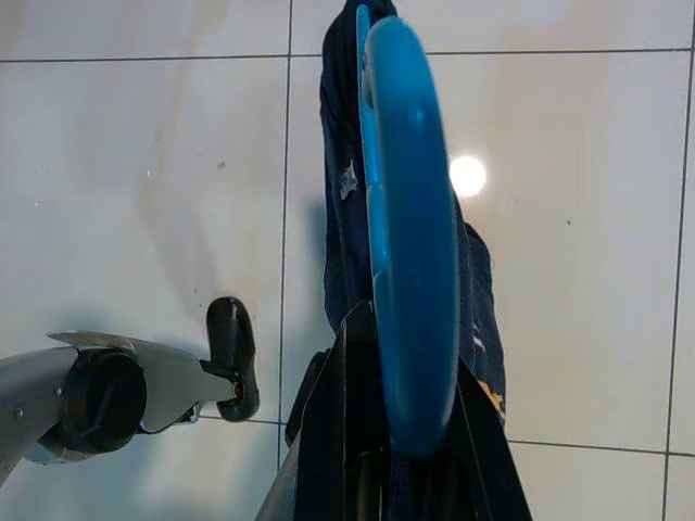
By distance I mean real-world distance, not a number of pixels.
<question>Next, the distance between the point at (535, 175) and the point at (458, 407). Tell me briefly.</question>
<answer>24.9 inches or so.</answer>
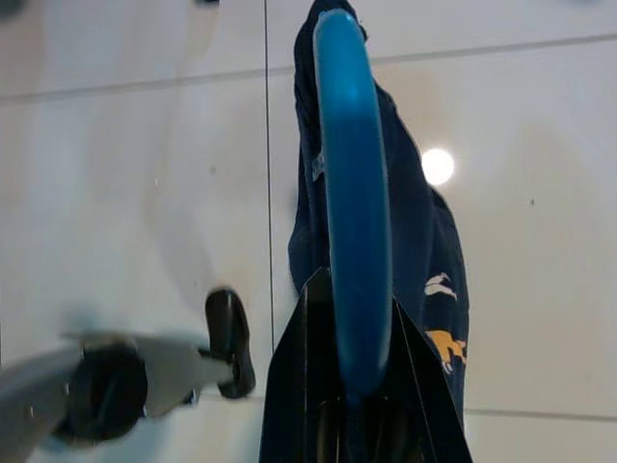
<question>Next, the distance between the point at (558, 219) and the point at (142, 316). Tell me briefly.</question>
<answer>28.7 inches or so.</answer>
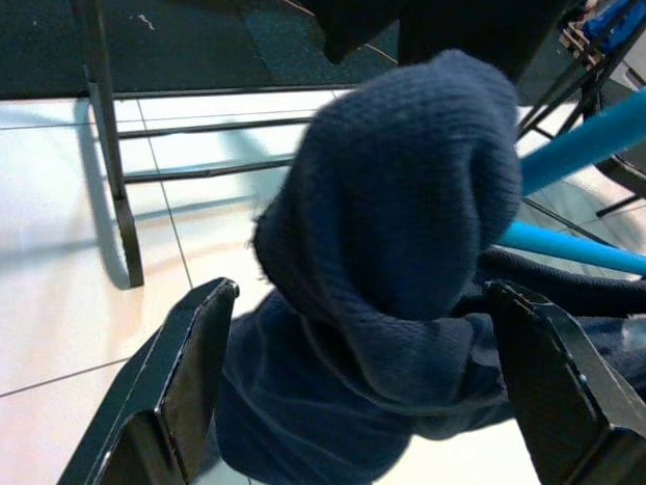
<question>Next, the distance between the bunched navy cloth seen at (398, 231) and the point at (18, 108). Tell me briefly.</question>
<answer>42.7 inches or so.</answer>
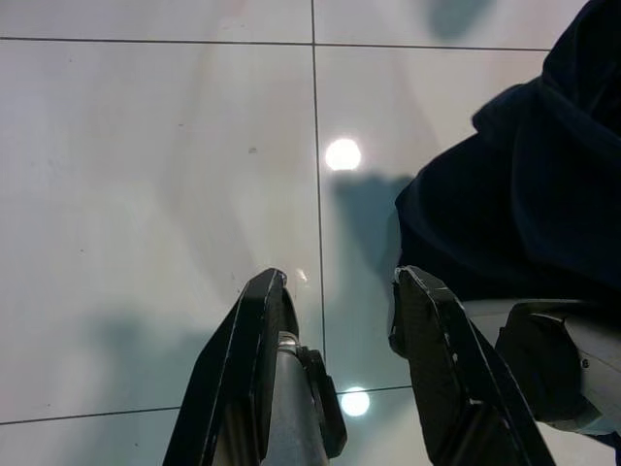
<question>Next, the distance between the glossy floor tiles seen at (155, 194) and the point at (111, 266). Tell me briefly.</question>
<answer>5.1 inches or so.</answer>
